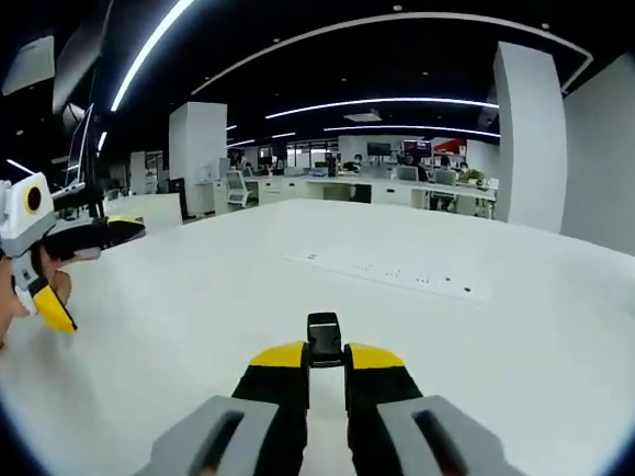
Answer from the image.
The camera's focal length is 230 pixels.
Estimate the distance between the camera and pixel column 406, row 93.
3662mm
By how much does the camera's distance to pixel column 174, row 111 exceed its distance to pixel column 508, row 213?
2122mm
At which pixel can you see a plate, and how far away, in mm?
not in frame
